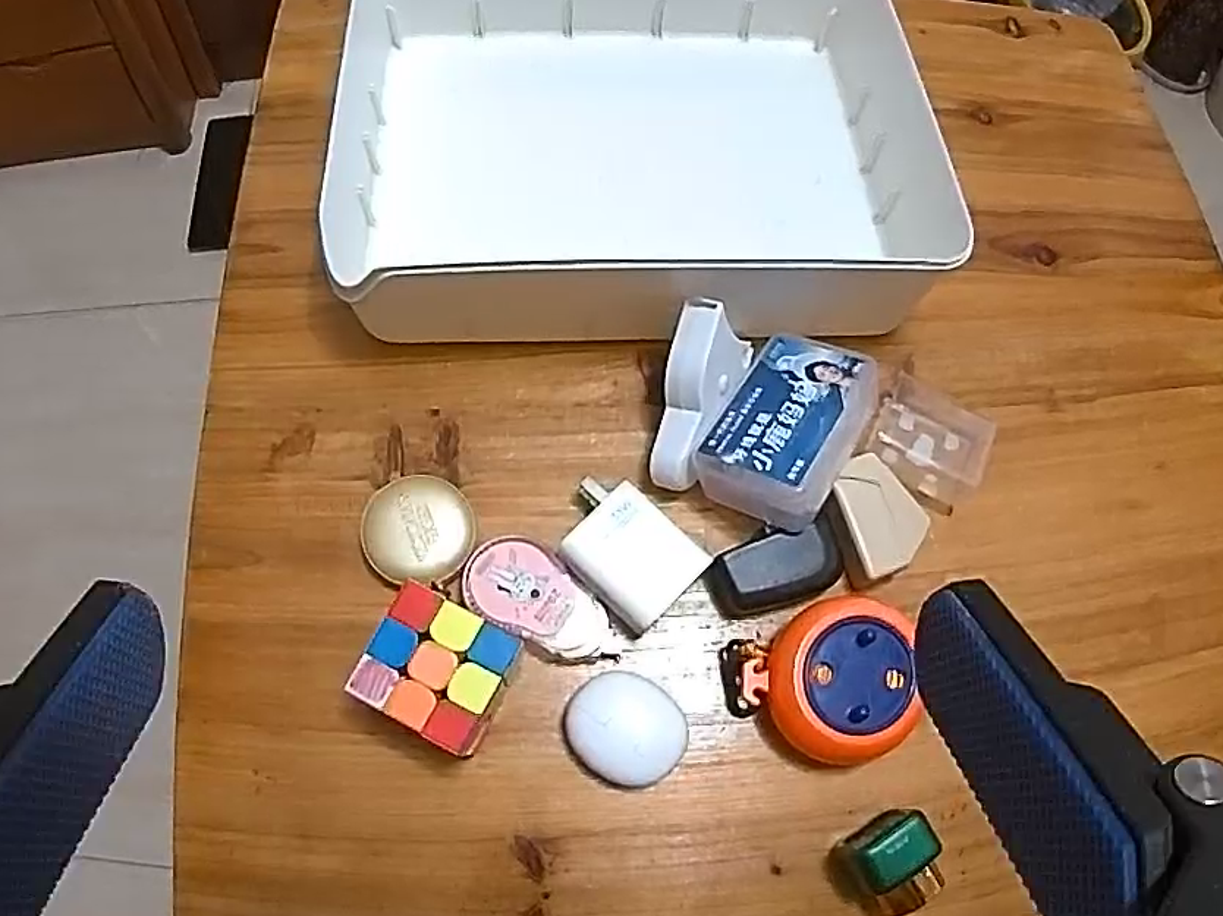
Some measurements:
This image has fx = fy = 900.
**Question:** Does moving the gold compact at pixel (x=415, y=526) a short way to the right in the image take it farther from the white egg-shaped pebble at pixel (x=625, y=727)?
**Answer:** no

**Question:** If the gold compact at pixel (x=415, y=526) gets towed away from the middle of the image, which side goes last, left or right?
**Answer:** right

**Question:** Would a right-to-left scan of this photo reach the colour cube at pixel (x=437, y=666) before the orange reel at pixel (x=840, y=676)?
**Answer:** no

